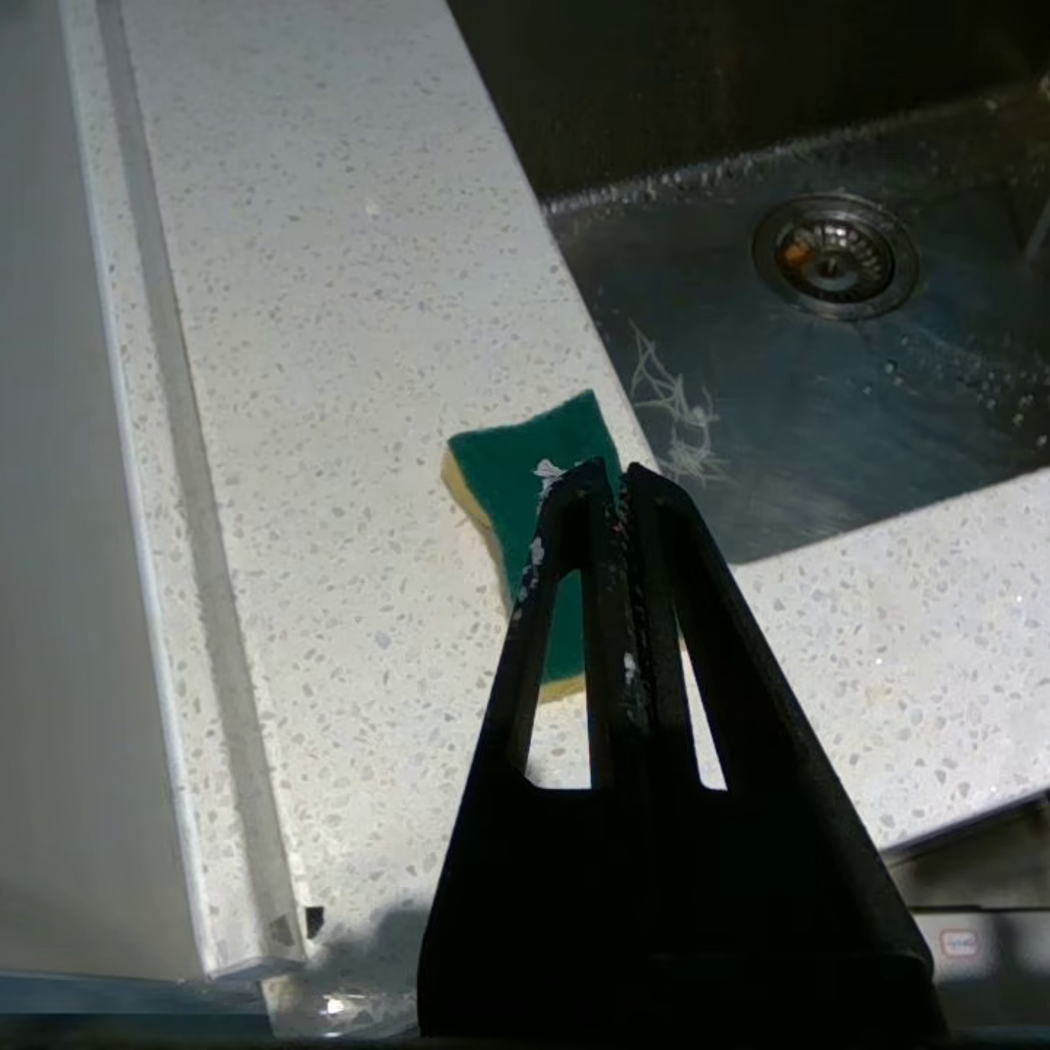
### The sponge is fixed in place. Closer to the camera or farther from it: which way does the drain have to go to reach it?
closer

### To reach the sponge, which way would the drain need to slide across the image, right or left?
left

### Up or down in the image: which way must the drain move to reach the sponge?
down

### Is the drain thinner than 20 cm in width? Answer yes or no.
yes

